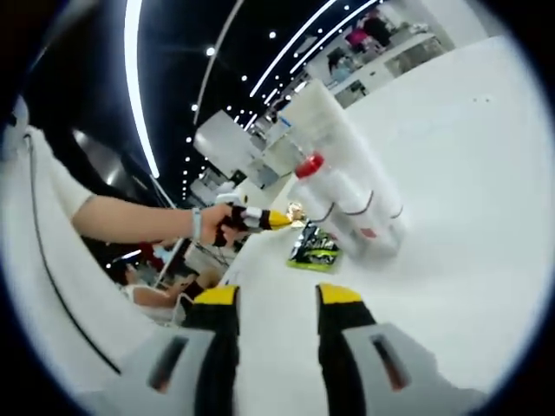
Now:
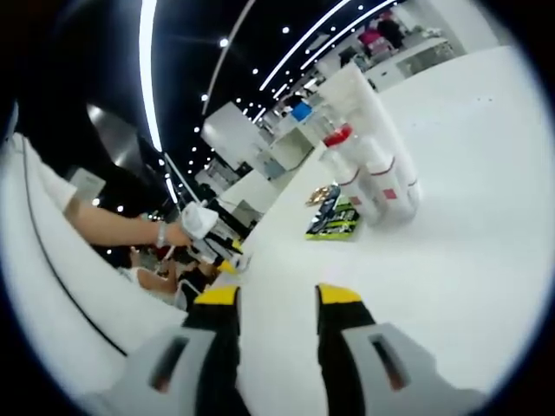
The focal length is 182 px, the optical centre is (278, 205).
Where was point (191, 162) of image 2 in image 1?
[185, 172]
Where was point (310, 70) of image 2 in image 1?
[300, 73]
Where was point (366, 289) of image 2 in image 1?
hidden
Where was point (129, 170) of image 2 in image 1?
[120, 189]
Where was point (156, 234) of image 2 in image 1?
moved
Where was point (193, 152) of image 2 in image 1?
[187, 162]
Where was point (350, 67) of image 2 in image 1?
[315, 86]
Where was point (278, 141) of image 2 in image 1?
[270, 147]
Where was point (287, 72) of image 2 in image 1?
[276, 77]
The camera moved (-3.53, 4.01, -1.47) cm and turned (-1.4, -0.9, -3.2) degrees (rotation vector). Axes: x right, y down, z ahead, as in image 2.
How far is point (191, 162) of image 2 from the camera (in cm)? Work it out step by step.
Same point in image 1: (185, 172)
Lens distortion: too large to triangulate
Depth ≈ 479.4 cm
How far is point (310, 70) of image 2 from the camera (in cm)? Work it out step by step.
Same point in image 1: (300, 73)
Lens distortion: too large to triangulate
Depth ≈ 410.4 cm
